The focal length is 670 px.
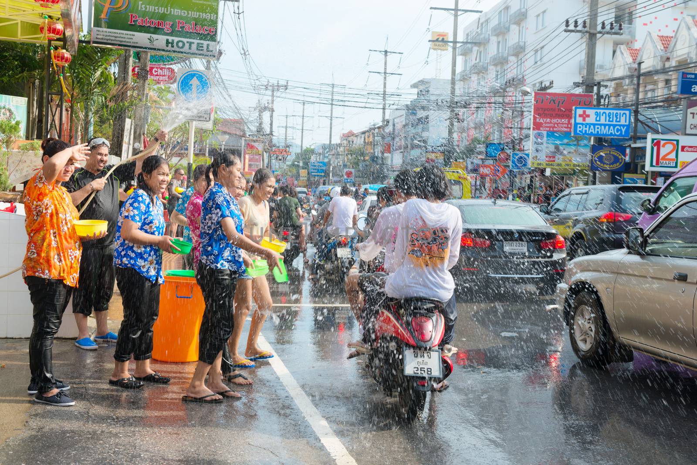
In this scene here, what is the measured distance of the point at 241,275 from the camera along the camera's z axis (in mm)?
5039

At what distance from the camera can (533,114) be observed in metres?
30.5

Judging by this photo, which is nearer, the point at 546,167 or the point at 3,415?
the point at 3,415

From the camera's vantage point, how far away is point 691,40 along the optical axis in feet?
113

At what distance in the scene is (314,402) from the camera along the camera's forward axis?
520cm

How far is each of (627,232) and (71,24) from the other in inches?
364

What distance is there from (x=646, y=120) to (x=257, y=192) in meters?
32.6

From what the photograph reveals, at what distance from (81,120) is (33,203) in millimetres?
12460

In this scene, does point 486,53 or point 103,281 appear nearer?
point 103,281

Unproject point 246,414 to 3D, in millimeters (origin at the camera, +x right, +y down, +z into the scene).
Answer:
(-737, 1317, 4844)

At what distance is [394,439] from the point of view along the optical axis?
173 inches

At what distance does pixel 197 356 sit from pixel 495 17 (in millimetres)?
67911

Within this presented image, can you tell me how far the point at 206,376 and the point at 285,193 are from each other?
28.6ft

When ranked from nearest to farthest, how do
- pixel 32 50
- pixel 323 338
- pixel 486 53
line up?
1. pixel 323 338
2. pixel 32 50
3. pixel 486 53

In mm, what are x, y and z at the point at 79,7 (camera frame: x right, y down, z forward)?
(-4867, -4079, 12102)

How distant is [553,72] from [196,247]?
57.3 metres

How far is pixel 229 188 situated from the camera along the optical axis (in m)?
5.18

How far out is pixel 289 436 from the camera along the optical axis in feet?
14.5

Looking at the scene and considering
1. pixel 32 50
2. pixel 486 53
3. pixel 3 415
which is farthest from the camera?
pixel 486 53

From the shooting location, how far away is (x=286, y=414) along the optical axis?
4.89 m

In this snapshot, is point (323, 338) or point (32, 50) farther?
point (32, 50)

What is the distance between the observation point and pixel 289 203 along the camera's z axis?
13.9 meters

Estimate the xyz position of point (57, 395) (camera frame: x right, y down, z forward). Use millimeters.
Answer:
(-2104, 1179, 4832)
